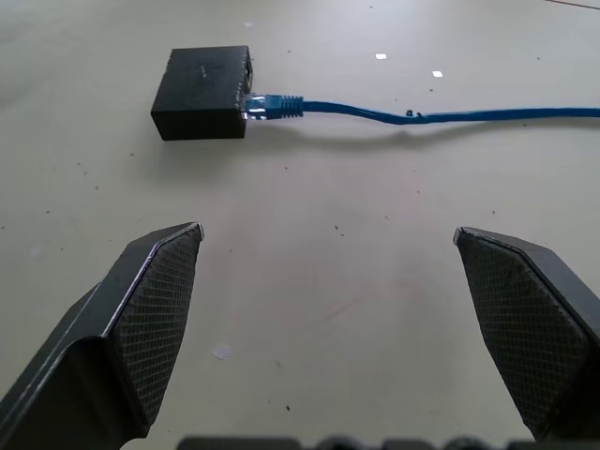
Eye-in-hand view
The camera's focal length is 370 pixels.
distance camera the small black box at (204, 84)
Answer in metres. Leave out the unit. 0.192
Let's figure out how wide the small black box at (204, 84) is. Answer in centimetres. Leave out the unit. 4.9
